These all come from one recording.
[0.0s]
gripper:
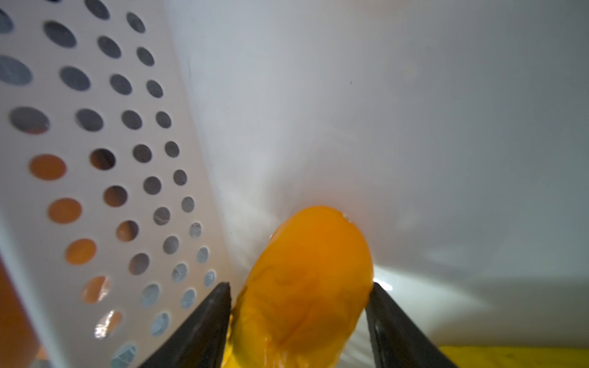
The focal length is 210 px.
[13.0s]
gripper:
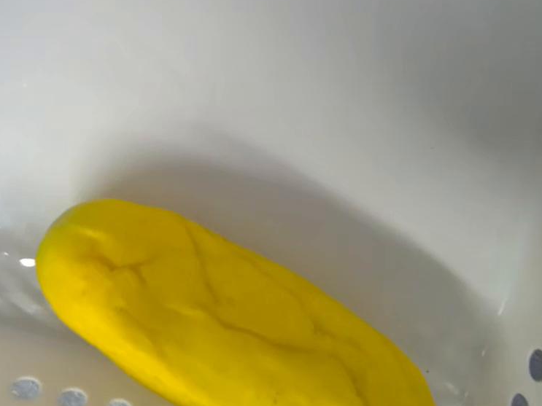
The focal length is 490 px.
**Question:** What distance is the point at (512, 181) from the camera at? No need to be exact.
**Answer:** 6in

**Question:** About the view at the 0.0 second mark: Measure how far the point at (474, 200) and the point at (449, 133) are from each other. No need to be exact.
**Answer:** 1in

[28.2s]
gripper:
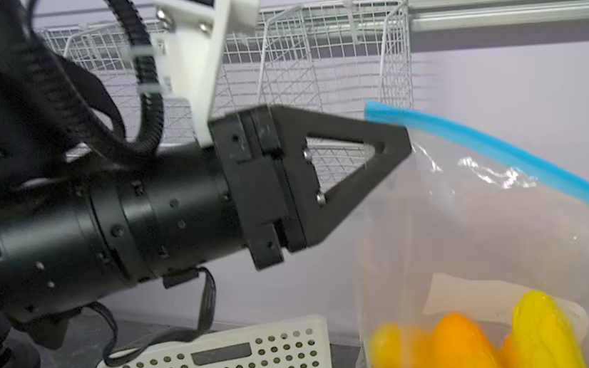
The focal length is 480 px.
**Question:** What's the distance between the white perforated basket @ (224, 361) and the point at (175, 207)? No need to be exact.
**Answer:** 15in

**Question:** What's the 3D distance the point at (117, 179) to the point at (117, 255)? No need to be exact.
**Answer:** 1in

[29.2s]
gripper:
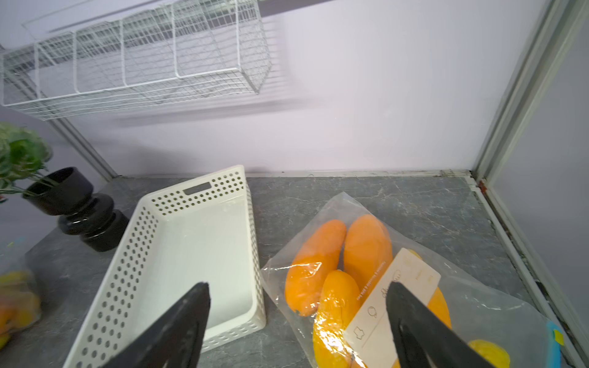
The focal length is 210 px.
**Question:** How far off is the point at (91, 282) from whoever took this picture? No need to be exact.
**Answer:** 18in

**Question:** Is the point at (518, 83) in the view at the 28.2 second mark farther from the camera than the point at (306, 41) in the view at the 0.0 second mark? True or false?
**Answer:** true

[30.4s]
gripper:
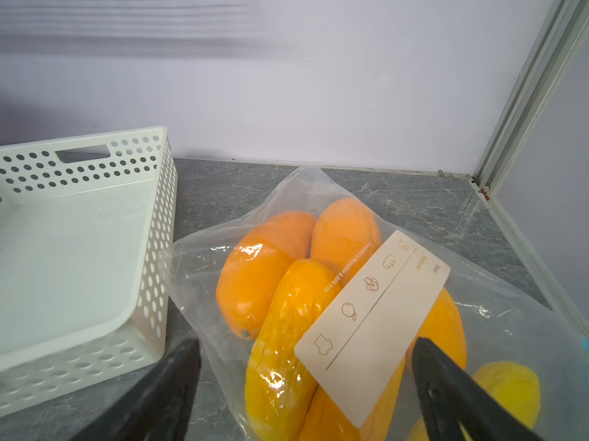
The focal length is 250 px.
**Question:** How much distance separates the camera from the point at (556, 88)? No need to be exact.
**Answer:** 13in

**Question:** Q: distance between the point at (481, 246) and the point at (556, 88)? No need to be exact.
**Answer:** 9in

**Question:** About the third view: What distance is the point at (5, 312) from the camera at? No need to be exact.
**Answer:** 8in

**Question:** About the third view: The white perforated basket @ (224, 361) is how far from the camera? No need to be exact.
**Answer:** 22in

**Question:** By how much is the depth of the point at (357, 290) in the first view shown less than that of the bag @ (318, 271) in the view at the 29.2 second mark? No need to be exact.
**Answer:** 9in

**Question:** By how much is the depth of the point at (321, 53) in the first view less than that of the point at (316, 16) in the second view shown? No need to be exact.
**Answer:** 2in

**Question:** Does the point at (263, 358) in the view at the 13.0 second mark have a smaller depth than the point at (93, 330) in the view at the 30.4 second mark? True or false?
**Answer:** true

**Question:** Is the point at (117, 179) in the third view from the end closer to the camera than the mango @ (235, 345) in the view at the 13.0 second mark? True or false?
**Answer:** false

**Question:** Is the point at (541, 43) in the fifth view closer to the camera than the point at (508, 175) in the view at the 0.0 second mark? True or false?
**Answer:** false

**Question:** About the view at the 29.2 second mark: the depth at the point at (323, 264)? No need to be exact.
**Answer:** 12in

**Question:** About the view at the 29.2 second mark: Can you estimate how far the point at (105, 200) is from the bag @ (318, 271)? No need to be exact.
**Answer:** 21in

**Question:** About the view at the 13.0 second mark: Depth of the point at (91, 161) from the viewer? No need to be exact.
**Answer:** 6in

